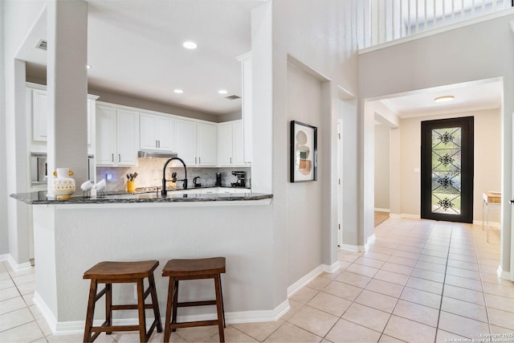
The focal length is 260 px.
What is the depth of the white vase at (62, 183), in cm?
193.6
